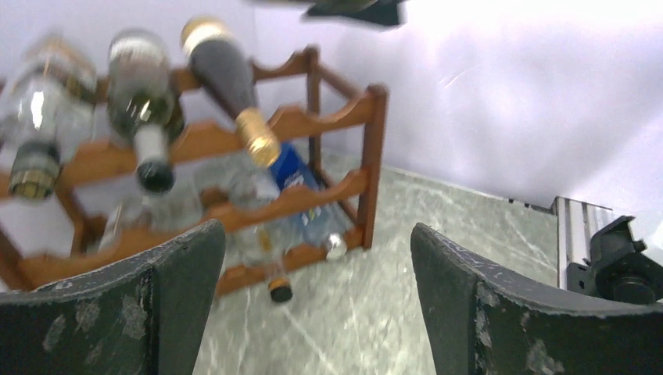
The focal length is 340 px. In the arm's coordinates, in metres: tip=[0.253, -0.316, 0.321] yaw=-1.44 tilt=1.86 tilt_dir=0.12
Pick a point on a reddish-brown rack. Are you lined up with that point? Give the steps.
Reddish-brown rack: at (373, 149)
Going straight down, the gripper lands: below the picture
Gap right in the picture: about 0.059 m
Gap up in the picture: about 0.284 m
Picture right, in the arm's axes = (cos(yaw), sin(yaw)) = (cos(-1.44), sin(-1.44)) = (0.130, -0.991)
Picture up, in the arm's axes = (-sin(yaw), cos(yaw)) = (0.991, 0.130)
Move = gap right * picture right + gap up * picture up = 0.059 * (0.130, -0.991) + 0.284 * (0.991, 0.130) = (0.289, -0.022) m
Target = tip + move = (0.253, -0.316) + (0.289, -0.022) = (0.542, -0.338) m
Length of the move = sqrt(0.289^2 + (-0.022)^2) = 0.290 m
Lined up (within 0.02 m)? 0.290 >= 0.02, so no
